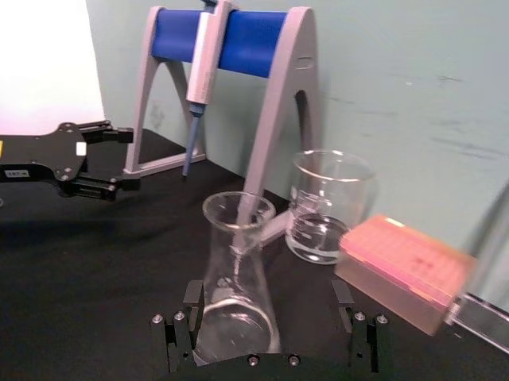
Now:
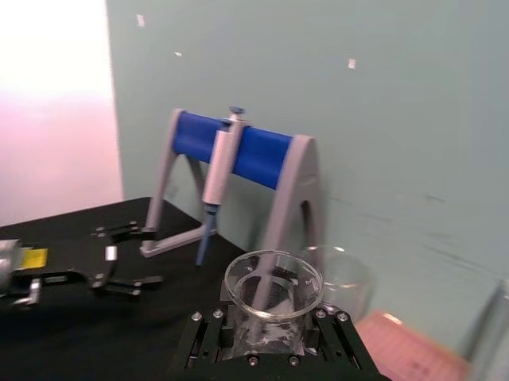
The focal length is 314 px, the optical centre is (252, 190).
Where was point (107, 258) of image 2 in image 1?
[76, 153]
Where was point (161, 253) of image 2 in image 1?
[146, 176]
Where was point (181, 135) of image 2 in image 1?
[161, 36]
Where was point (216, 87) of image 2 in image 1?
out of view
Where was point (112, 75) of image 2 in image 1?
out of view
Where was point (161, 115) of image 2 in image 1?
[140, 32]
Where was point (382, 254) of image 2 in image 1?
[385, 155]
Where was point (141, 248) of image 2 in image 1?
[125, 170]
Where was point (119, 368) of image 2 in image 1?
[100, 275]
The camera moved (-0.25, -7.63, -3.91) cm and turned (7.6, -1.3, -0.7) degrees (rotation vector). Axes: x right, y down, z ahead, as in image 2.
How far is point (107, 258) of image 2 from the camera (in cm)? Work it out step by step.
In image 1: (76, 153)
Lens distortion: small
Without the rotation = (76, 153) rotated by (-7.6, 1.3, 0.7) degrees = (87, 193)
Shift in y = 193 - 258 = -65 px
Pixels from centre = 193 - 190 = 3 px
Depth = (focal length * move down - pixels from centre * move ahead) / shift = (314 * (-7.63) - 3 * (-3.91)) / (-65) = (-2395.82 - (-11.73)) / (-65) = -2384.09 / (-65) = 36.7 cm
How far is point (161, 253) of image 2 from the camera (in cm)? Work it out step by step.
In image 1: (146, 176)
Lens distortion: small
Without the rotation = (146, 176) rotated by (-7.6, 1.3, 0.7) degrees = (154, 216)
Shift in y = 216 - 253 = -37 px
Pixels from centre = 216 - 190 = 26 px
Depth = (focal length * move down - pixels from centre * move ahead) / shift = (314 * (-7.63) - 26 * (-3.91)) / (-37) = (-2395.82 - (-101.66)) / (-37) = -2294.16 / (-37) = 62.0 cm
